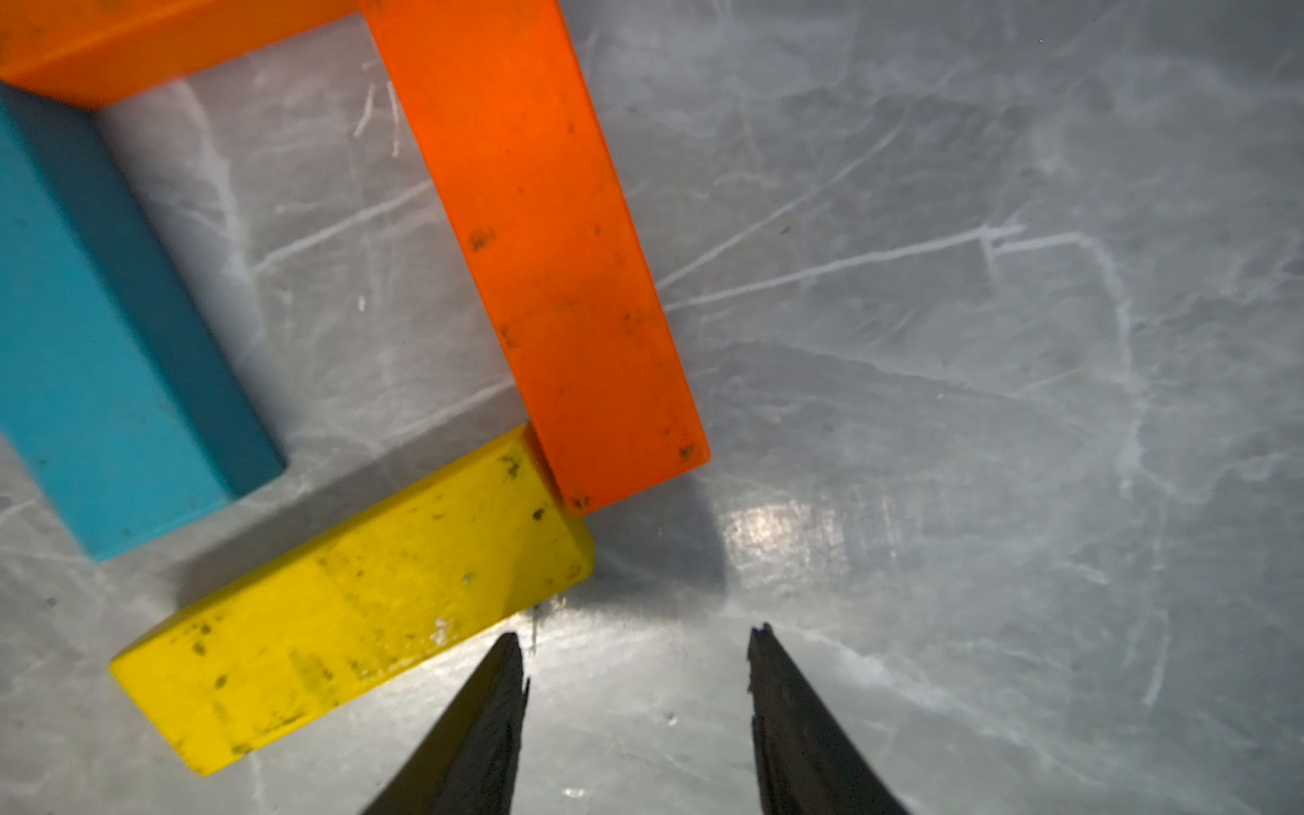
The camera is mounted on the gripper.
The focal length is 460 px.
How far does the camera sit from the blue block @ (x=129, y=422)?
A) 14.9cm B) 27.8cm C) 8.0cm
C) 8.0cm
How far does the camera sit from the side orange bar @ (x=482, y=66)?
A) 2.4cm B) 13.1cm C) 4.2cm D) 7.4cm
D) 7.4cm
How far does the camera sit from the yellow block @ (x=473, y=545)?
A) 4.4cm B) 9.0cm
B) 9.0cm
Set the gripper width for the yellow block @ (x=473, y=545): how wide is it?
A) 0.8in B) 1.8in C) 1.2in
C) 1.2in
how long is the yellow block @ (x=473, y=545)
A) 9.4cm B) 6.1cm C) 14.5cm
A) 9.4cm
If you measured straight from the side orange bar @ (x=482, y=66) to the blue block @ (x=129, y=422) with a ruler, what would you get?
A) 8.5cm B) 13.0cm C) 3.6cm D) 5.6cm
A) 8.5cm
